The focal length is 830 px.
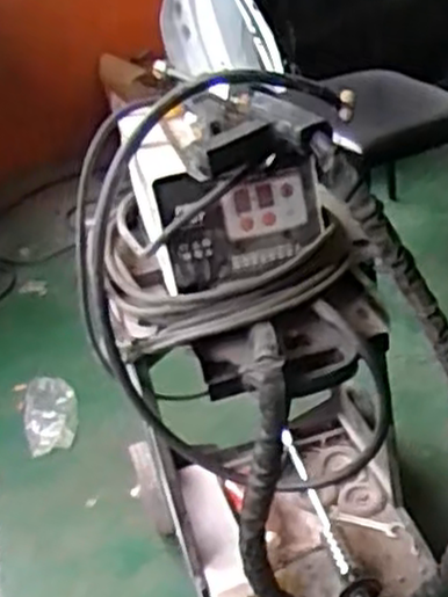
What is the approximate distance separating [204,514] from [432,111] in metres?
1.263

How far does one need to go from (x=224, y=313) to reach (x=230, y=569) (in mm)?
529

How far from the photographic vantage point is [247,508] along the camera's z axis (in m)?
1.077

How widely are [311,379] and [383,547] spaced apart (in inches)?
21.50

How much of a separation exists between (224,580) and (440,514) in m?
0.601

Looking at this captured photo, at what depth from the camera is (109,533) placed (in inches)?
67.65

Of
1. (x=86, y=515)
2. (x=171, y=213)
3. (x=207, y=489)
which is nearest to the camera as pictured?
(x=171, y=213)

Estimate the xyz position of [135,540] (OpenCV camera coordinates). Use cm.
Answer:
(-18.5, 49.7, 167.0)

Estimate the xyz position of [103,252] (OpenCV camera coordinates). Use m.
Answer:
(-0.176, -0.065, 1.279)

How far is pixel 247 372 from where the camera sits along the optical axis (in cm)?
106.7

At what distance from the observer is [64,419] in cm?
205.6

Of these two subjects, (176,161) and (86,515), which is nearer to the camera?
(176,161)

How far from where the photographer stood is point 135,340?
3.783 feet

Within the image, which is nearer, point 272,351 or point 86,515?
point 272,351

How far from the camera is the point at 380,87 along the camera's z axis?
2.321 meters

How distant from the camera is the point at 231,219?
1.110m

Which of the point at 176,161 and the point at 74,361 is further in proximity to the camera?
the point at 74,361

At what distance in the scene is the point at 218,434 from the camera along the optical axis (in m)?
1.943

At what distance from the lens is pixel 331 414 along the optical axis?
169.5 centimetres

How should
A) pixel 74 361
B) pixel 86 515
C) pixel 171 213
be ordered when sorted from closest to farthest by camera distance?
1. pixel 171 213
2. pixel 86 515
3. pixel 74 361

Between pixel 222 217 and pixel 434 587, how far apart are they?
2.052 ft

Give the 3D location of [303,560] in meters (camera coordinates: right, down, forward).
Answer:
(0.140, 0.468, 1.427)

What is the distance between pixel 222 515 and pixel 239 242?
0.657 m
